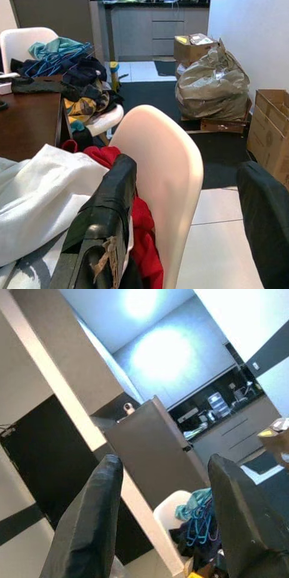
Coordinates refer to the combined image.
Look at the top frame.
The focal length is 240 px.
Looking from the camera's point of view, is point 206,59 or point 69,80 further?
point 206,59

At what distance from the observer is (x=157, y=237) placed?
12.09 inches

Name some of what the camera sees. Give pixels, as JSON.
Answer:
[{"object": "dark wooden table", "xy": [12, 121]}]

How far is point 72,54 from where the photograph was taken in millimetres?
1138

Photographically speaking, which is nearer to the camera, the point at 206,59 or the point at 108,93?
the point at 108,93

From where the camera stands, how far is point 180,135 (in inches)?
11.58

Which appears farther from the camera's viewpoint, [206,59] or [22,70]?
[206,59]

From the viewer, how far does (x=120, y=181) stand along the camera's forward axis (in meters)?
0.089

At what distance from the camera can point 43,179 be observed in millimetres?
254

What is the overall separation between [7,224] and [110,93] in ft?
3.459

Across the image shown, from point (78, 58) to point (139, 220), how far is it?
99.2cm

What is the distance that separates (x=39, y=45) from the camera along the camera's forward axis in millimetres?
1181

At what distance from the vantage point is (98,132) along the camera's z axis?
43.38 inches

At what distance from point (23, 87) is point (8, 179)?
374 millimetres

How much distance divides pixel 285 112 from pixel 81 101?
1146 mm

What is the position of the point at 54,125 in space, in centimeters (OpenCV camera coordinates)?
(-15.3, -3.3, 43.2)

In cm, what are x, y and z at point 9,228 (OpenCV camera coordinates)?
(-11.2, 7.0, 21.3)

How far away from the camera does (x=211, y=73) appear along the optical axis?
1642mm
